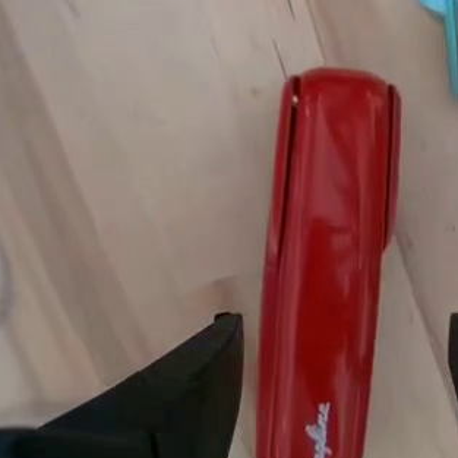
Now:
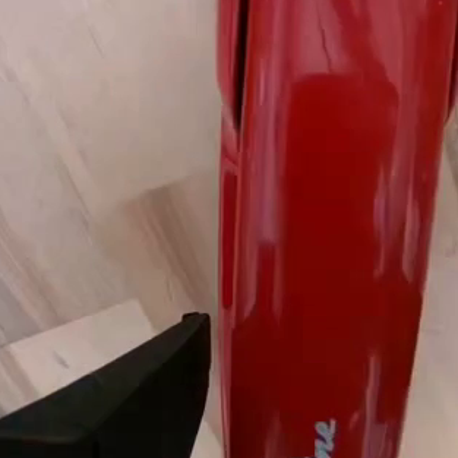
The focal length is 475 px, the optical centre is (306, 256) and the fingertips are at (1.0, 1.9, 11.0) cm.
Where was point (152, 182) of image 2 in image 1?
[217, 276]
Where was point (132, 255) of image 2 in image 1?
[201, 321]
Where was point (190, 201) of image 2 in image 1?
[241, 289]
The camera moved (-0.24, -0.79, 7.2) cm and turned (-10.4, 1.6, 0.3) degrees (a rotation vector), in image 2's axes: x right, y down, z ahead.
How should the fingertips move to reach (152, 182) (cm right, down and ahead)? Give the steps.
Same point in image 1: (217, 276)
Lens distortion: small
Without the rotation = (217, 276) rotated by (10.4, -1.6, -0.3) degrees = (202, 190)
Shift in x = 202 - 152 = 50 px
Pixels from centre = 202 - 306 = -104 px
Depth = (focal length · move right - pixels from centre · move ahead) / shift = (475 · (-0.24) - (-104) · 7.2) / 50 = (-114 - (-748.8)) / 50 = 634.8 / 50 = 12.7 cm
Right of the camera = (x - centre x) · depth / focal length = (152 - 306) · 12.7 / 475 = -4.1 cm
Down from the camera = (y - centre y) · depth / focal length = (182 - 256) · 12.7 / 475 = -2.0 cm
From the fingertips = (right, down, depth) - fingertips = (-4.1, -2.0, 12.7) - (1.0, 1.9, 11.0) = (-5.1, -3.9, 1.7) cm
Between the fingers? no
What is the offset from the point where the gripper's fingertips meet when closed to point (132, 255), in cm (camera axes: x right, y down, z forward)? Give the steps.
Same point in image 1: (201, 321)
Lens distortion: small
Without the rotation = (201, 321) rotated by (10.4, -1.6, -0.3) degrees = (188, 235)
Shift in x = 188 - 132 = 56 px
Pixels from centre = 188 - 306 = -118 px
Depth = (focal length · move right - pixels from centre · move ahead) / shift = (475 · (-0.24) - (-118) · 7.2) / 56 = (-114 - (-849.6)) / 56 = 735.6 / 56 = 13.1 cm
Right of the camera = (x - centre x) · depth / focal length = (132 - 306) · 13.1 / 475 = -4.8 cm
Down from the camera = (y - centre y) · depth / focal length = (255 - 256) · 13.1 / 475 = 0.0 cm
From the fingertips = (right, down, depth) - fingertips = (-4.8, 0.0, 13.1) - (1.0, 1.9, 11.0) = (-5.8, -1.9, 2.1) cm
Between the fingers? no
